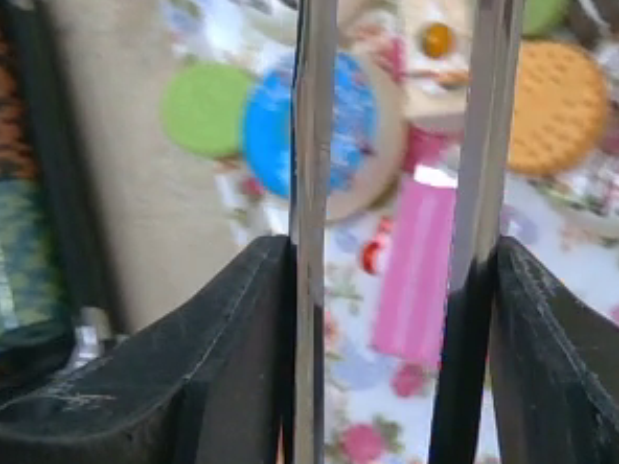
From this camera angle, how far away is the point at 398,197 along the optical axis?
13.17 inches

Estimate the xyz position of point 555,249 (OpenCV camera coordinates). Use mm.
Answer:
(93, 7, 305)

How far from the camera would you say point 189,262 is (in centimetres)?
38.1

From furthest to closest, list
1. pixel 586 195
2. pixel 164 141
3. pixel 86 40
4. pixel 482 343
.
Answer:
pixel 86 40, pixel 164 141, pixel 586 195, pixel 482 343

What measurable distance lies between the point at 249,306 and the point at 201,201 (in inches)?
10.93

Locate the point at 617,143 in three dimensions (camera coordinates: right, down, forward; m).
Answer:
(0.106, -0.030, 0.272)

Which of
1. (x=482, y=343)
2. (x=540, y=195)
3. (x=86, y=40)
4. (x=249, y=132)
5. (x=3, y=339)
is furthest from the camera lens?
(x=86, y=40)

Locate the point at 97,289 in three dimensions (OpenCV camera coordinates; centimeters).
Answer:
(-9.1, 2.4, 36.9)

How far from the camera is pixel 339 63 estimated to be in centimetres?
31.8

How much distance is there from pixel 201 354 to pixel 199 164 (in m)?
0.297

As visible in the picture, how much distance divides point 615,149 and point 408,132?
0.298 feet

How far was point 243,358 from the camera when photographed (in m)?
0.095

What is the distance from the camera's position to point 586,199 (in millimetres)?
273

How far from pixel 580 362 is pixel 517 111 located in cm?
20.1

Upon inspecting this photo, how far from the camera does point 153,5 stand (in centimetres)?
40.9

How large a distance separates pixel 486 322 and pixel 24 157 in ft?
1.061

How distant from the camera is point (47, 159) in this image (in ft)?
1.249

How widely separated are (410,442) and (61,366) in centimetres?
14.9

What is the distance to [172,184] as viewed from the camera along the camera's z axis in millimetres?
390

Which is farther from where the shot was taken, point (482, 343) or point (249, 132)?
point (249, 132)

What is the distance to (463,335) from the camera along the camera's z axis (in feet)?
0.382

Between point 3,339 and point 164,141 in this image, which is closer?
point 3,339

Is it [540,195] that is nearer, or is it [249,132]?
[540,195]
